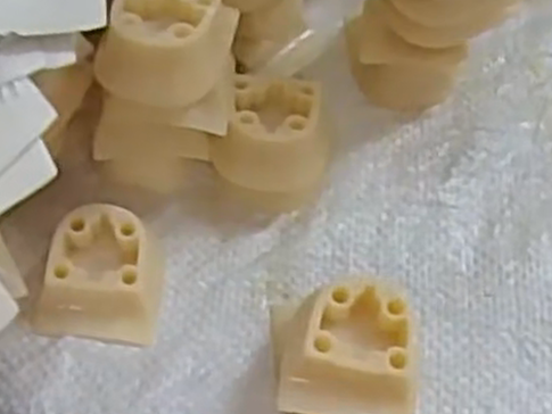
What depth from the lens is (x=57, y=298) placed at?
0.27 meters

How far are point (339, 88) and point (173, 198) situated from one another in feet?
0.26

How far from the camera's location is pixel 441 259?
0.30m

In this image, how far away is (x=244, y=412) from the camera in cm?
26.5

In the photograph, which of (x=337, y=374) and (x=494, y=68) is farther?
(x=494, y=68)

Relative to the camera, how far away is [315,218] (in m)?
0.30

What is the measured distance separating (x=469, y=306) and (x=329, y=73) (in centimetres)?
10.6

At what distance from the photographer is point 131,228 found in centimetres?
28.0

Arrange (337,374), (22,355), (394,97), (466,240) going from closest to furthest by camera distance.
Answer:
1. (337,374)
2. (22,355)
3. (466,240)
4. (394,97)

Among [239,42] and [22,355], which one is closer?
[22,355]

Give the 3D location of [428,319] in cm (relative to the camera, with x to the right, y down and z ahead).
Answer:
(4.9, 3.6, 28.9)

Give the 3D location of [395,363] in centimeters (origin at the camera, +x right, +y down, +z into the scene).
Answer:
(3.3, 4.4, 24.7)

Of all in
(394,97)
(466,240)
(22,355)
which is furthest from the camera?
(394,97)

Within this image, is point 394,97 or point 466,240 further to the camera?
point 394,97

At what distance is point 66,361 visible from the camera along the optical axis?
0.27 metres

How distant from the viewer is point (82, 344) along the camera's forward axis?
27.4cm

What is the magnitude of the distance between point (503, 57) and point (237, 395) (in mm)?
172

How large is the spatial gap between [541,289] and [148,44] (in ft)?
0.49

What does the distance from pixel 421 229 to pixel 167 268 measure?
87mm

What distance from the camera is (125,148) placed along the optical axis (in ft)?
0.98

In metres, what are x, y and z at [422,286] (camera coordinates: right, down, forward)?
(0.048, 0.026, 0.295)

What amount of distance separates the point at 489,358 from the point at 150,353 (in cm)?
10.7

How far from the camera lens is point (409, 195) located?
31.1 cm
